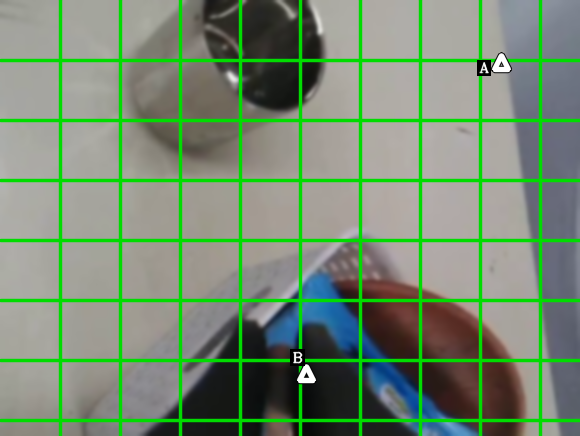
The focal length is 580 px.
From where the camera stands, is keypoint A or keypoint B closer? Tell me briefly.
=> Keypoint B is closer.
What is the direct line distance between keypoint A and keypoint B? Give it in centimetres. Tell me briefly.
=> 47.9 cm or so.
